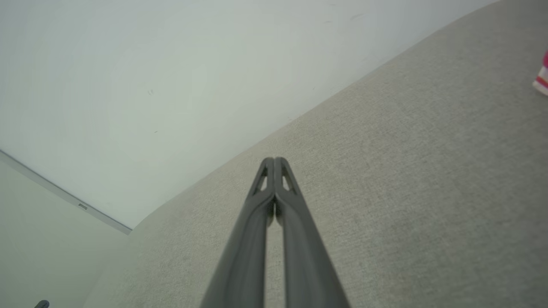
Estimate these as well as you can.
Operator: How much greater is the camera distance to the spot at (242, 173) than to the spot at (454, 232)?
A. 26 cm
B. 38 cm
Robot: A
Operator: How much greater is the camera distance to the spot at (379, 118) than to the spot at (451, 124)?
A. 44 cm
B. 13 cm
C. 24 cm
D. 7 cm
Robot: D
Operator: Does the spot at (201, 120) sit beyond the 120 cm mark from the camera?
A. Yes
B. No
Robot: B
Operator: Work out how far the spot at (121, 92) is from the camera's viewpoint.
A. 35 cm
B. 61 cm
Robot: B
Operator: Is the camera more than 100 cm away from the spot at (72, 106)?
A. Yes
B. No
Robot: B
